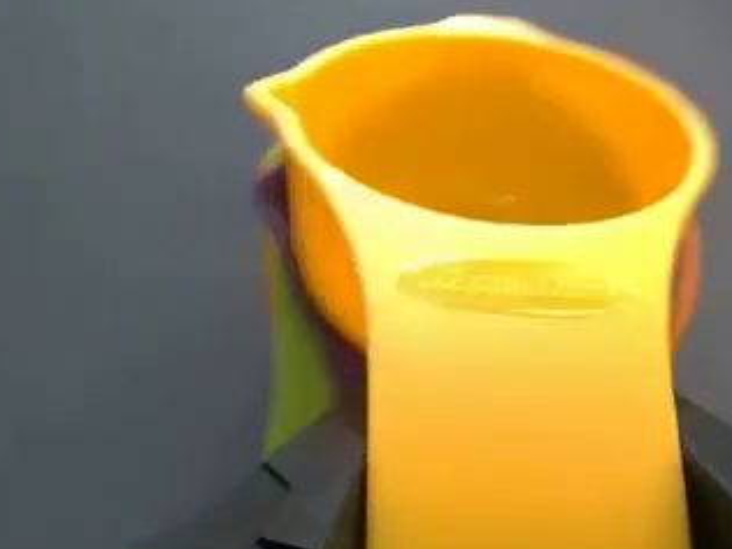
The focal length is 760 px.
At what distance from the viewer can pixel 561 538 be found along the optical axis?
0.075m

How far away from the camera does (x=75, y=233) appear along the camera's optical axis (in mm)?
229

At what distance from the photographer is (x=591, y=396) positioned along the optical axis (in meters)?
0.081

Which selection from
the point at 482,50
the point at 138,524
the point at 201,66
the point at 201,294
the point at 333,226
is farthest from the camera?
the point at 201,66

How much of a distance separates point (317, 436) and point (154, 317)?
0.471ft

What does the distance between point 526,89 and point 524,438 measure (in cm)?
7.3

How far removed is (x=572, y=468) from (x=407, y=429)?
0.060 feet

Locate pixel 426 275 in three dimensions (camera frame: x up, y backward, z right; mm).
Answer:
(0, -90, 7)

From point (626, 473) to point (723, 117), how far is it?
7.95 inches

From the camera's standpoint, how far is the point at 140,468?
0.197 metres

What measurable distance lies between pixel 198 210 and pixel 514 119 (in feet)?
0.406

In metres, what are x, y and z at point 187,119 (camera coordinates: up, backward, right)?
(0.049, -0.247, -0.055)

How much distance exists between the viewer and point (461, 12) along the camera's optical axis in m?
0.265

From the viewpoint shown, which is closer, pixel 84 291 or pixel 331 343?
pixel 331 343

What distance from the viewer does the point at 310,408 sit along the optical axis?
13.9 cm

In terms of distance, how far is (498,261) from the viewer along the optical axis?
90 millimetres

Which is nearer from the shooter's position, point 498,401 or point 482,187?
point 498,401

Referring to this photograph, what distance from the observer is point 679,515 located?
73 mm

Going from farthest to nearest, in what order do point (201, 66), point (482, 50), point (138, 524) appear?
point (201, 66)
point (138, 524)
point (482, 50)

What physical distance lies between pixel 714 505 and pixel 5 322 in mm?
199

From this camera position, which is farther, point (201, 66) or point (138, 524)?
point (201, 66)

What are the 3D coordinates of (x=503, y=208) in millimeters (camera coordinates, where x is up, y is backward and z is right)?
(13, -143, 27)

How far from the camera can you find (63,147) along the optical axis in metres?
0.243
